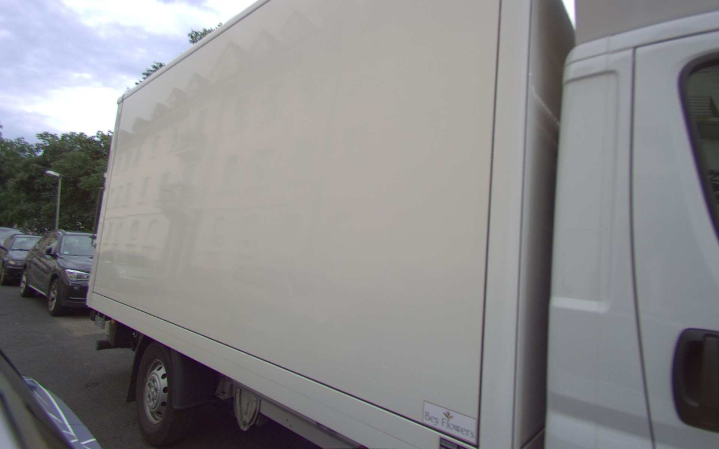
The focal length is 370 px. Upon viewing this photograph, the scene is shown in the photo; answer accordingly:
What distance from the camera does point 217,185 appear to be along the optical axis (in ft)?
8.03

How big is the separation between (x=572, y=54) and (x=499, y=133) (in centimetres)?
28

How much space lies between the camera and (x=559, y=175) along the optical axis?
1110mm

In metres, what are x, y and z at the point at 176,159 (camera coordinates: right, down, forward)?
(-1.34, -0.47, 2.81)

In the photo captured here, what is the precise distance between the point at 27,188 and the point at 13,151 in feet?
55.2

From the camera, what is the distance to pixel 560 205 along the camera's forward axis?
107 cm

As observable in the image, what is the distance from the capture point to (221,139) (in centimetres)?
245

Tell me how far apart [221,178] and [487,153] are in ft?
5.76

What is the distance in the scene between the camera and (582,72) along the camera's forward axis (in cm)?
102

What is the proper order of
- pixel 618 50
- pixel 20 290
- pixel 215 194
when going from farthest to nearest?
pixel 20 290 > pixel 215 194 > pixel 618 50

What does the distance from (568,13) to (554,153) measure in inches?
18.0

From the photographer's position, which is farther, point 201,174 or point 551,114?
point 201,174

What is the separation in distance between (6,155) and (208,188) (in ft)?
179

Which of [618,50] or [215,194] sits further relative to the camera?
[215,194]

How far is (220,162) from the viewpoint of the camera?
237cm

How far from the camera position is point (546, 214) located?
102 cm

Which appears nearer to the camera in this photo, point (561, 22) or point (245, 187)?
point (561, 22)

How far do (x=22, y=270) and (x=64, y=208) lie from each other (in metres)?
22.0

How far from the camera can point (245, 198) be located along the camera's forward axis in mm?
2218

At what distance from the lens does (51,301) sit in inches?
296

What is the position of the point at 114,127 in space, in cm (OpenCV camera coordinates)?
(-255, -99, 397)

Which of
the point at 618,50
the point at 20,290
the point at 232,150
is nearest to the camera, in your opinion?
the point at 618,50

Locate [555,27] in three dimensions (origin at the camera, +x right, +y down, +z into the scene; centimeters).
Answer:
(60, -57, 112)
